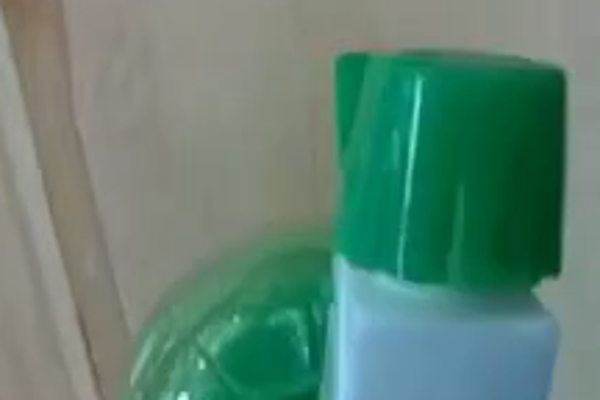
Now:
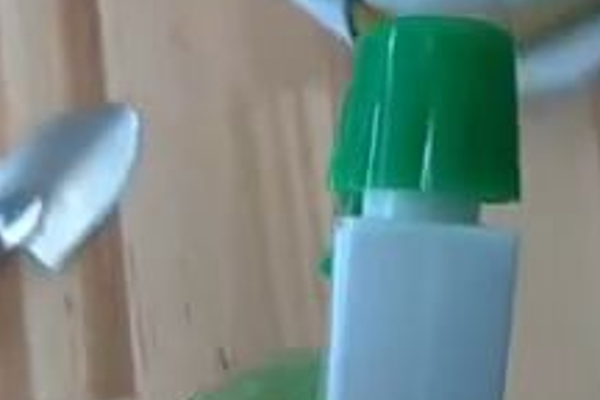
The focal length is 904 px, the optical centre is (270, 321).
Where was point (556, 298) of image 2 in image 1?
out of view
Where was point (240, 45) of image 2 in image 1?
out of view
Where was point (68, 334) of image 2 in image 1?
out of view
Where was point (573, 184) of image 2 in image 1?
out of view
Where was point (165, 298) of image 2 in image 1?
out of view
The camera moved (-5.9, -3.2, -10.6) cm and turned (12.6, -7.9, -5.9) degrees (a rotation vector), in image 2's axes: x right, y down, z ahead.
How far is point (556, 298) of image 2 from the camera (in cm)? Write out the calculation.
In image 1: out of view, so can't triangulate
Estimated depth ≈ 32.6 cm
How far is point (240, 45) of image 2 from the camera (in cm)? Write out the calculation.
In image 1: out of view, so can't triangulate
Estimated depth ≈ 34.7 cm
